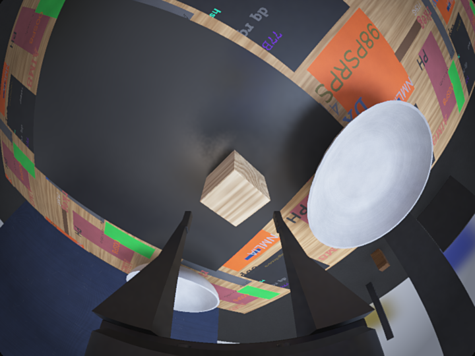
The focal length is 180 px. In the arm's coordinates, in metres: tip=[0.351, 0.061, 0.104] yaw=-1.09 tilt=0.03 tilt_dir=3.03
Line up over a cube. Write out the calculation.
Cube: pixel (235, 189)
Where the gripper would land: (233, 200)
Offset right in the image: about 0.002 m
Offset up in the image: about 0.010 m
Image right, in the arm's axes = (cos(yaw), sin(yaw)) = (cos(-1.09), sin(-1.09)) = (0.462, -0.887)
Image up, in the arm's axes = (-sin(yaw), cos(yaw)) = (0.887, 0.462)
Move = offset right * image right + offset up * image up = 0.002 * (0.462, -0.887) + 0.010 * (0.887, 0.462) = (0.010, 0.003) m
Target = tip + move = (0.351, 0.061) + (0.010, 0.003) = (0.361, 0.064) m
Length of the move = sqrt(0.010^2 + 0.003^2) = 0.010 m
Lined up to begin with (within 0.02 m)? 0.010 < 0.02, so yes
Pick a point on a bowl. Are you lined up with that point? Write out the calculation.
Bowl: pixel (371, 175)
Where the gripper would land: (233, 200)
Offset right in the image: about 0.174 m
Offset up in the image: about 0.005 m
Image right, in the arm's axes = (cos(yaw), sin(yaw)) = (cos(-1.09), sin(-1.09)) = (0.462, -0.887)
Image up, in the arm's axes = (-sin(yaw), cos(yaw)) = (0.887, 0.462)
Move = offset right * image right + offset up * image up = 0.174 * (0.462, -0.887) + 0.005 * (0.887, 0.462) = (0.085, -0.152) m
Target = tip + move = (0.351, 0.061) + (0.085, -0.152) = (0.436, -0.091) m
Length of the move = sqrt(0.085^2 + (-0.152)^2) = 0.174 m
Lined up (within 0.02 m)? 0.174 >= 0.02, so no
